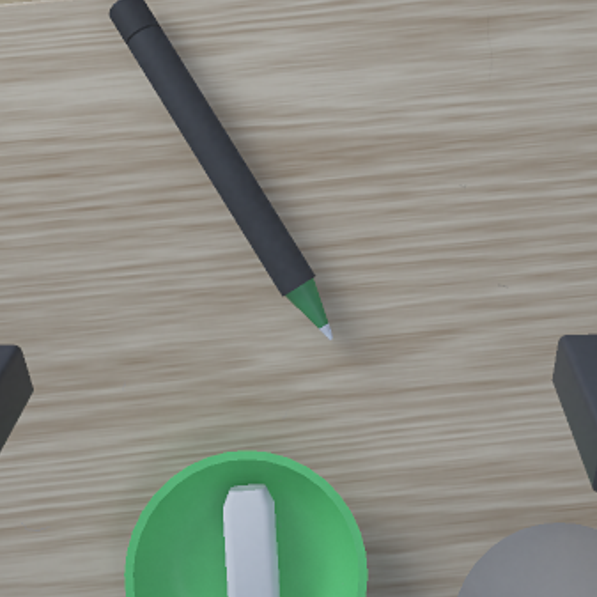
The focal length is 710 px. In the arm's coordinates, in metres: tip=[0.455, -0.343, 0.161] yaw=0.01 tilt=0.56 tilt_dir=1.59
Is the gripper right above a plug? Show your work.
Plug: pixel (252, 558)
Where the gripper would land: (327, 303)
Offset right in the picture ~ -0.027 m
Offset up in the picture ~ -0.086 m
Picture right, in the arm's axes = (cos(yaw), sin(yaw)) = (cos(0.01), sin(0.01)) = (1.000, 0.010)
Picture up, in the arm's axes = (-sin(yaw), cos(yaw)) = (-0.010, 1.000)
Move = offset right * picture right + offset up * picture up = -0.027 * (1.000, 0.010) + (-0.086) * (-0.010, 1.000) = (-0.026, -0.086) m
Target = tip + move = (0.455, -0.343) + (-0.026, -0.086) = (0.429, -0.429) m
Distance to move = sqrt((-0.026)**2 + (-0.086)**2) = 0.090 m
Lined up (within 0.02 m)? 0.090 >= 0.02, so no
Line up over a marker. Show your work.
Marker: pixel (218, 156)
Where the gripper would land: (327, 303)
Offset right in the picture ~ -0.037 m
Offset up in the picture ~ 0.053 m
Picture right, in the arm's axes = (cos(yaw), sin(yaw)) = (cos(0.01), sin(0.01)) = (1.000, 0.010)
Picture up, in the arm's axes = (-sin(yaw), cos(yaw)) = (-0.010, 1.000)
Move = offset right * picture right + offset up * picture up = -0.037 * (1.000, 0.010) + 0.053 * (-0.010, 1.000) = (-0.038, 0.053) m
Target = tip + move = (0.455, -0.343) + (-0.038, 0.053) = (0.417, -0.290) m
Distance to move = sqrt((-0.038)**2 + 0.053**2) = 0.065 m
Lined up already (within 0.02 m)? 0.065 >= 0.02, so no
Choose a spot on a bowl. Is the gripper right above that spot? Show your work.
Bowl: pixel (195, 560)
Where the gripper would land: (327, 303)
Offset right in the picture ~ -0.049 m
Offset up in the picture ~ -0.092 m
Picture right, in the arm's axes = (cos(yaw), sin(yaw)) = (cos(0.01), sin(0.01)) = (1.000, 0.010)
Picture up, in the arm's axes = (-sin(yaw), cos(yaw)) = (-0.010, 1.000)
Move = offset right * picture right + offset up * picture up = -0.049 * (1.000, 0.010) + (-0.092) * (-0.010, 1.000) = (-0.048, -0.092) m
Target = tip + move = (0.455, -0.343) + (-0.048, -0.092) = (0.407, -0.435) m
Distance to move = sqrt((-0.048)**2 + (-0.092)**2) = 0.104 m
Lined up (within 0.02 m)? 0.104 >= 0.02, so no
